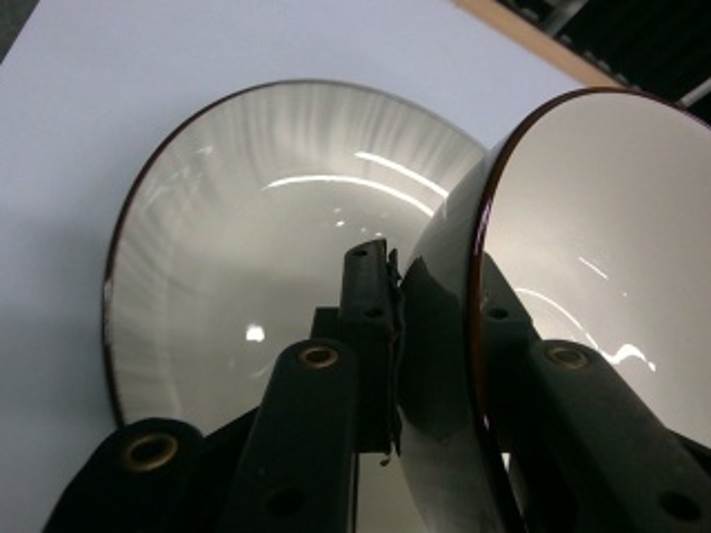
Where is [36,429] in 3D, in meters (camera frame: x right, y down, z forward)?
(-0.074, 0.038, 0.113)

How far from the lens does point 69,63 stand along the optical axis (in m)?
0.161

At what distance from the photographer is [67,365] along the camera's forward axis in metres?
0.122

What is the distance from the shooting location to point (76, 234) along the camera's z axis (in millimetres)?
137

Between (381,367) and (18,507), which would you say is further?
(18,507)

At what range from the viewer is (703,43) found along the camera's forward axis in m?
2.042

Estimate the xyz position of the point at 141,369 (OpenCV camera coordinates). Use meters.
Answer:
(-0.047, 0.023, 0.107)

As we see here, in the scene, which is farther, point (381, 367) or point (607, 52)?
point (607, 52)

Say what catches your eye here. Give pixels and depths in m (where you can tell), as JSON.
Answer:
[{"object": "white plate", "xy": [265, 243], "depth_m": 0.160}, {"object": "white bowl", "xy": [652, 256]}]

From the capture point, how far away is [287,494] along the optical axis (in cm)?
4.9

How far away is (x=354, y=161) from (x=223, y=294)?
3.02 inches

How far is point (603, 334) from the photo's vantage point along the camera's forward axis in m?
0.174

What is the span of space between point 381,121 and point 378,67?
77mm

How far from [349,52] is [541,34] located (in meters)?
0.291

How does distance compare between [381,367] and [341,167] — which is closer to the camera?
[381,367]

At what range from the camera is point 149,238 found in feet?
0.398

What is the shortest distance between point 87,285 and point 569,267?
0.507 feet

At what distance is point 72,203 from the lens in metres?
0.141
